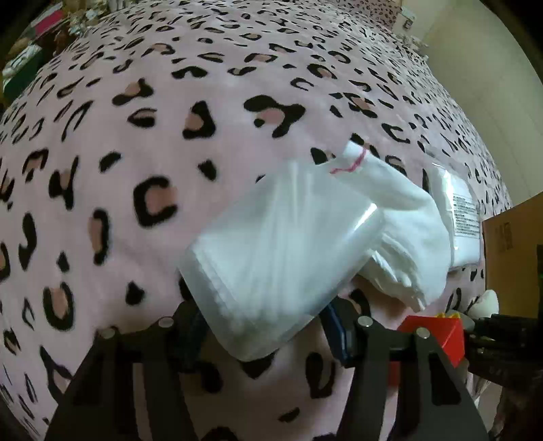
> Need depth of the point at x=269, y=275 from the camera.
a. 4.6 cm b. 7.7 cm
b
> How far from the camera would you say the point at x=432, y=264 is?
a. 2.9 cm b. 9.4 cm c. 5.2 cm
b
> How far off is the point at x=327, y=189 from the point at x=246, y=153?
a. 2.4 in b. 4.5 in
a
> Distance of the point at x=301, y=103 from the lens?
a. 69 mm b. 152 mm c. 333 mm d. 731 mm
b
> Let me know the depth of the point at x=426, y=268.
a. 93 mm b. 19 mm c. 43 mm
a
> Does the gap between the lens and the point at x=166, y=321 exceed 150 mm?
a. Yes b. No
b
